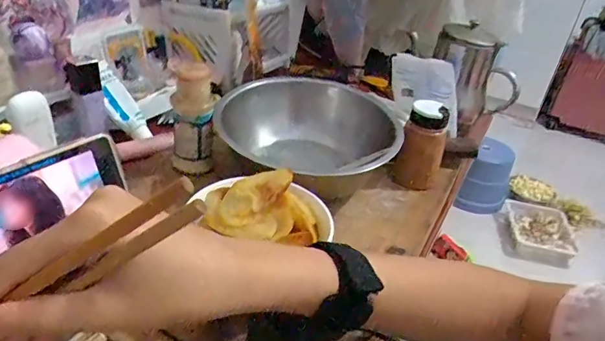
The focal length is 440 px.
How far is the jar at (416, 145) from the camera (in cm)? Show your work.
Edge pixels: (436, 101), (410, 189)
Physical size ≈ 11.6 cm
Size in pixels = √((436 − 410)² + (189 − 101)²) = 92 px
Distance from the camera = focal length × physical size ÷ size in pixels = 440 × 11.6 ÷ 92 = 55.5 cm
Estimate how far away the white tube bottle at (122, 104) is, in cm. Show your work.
Edge pixels: (98, 62), (150, 137)
Physical size ≈ 13.0 cm
Size in pixels = √((150 − 98)² + (137 − 62)²) = 91 px
Distance from the camera = focal length × physical size ÷ size in pixels = 440 × 13.0 ÷ 91 = 62.9 cm
